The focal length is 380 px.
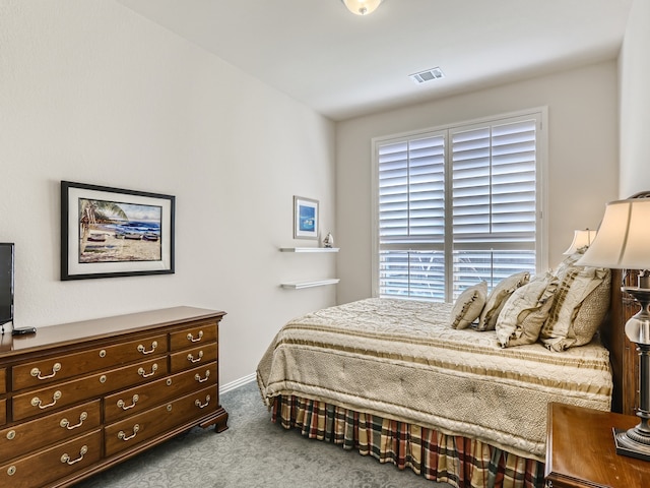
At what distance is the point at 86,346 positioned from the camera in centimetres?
191

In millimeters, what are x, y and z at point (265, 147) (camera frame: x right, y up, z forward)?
(-605, 977, 3846)

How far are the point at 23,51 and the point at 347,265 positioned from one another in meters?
3.68

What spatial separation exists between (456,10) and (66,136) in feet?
8.85

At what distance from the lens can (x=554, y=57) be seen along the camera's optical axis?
330cm

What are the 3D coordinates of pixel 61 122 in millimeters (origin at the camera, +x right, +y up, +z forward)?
(-1592, 733, 2283)

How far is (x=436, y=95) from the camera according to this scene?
4.11 metres

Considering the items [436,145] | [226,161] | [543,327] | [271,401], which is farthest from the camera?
[436,145]

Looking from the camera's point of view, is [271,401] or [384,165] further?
[384,165]

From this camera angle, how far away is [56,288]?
225 centimetres

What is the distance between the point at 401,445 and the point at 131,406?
1.54 metres

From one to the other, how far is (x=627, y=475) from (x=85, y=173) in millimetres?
2926

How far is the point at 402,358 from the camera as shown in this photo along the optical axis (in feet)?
7.09

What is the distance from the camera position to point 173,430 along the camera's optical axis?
2311 mm

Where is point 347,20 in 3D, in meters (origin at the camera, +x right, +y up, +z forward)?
(0.17, 1.62, 2.75)

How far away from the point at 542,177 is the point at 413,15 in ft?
6.52

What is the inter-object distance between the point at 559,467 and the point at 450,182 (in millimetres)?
3370

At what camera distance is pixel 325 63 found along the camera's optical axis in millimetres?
3404

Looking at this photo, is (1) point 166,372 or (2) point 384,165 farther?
(2) point 384,165

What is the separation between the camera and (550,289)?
2.01 meters

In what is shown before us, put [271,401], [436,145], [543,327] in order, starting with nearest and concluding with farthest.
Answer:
[543,327] → [271,401] → [436,145]

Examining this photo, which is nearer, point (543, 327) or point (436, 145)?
point (543, 327)

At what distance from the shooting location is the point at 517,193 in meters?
3.74
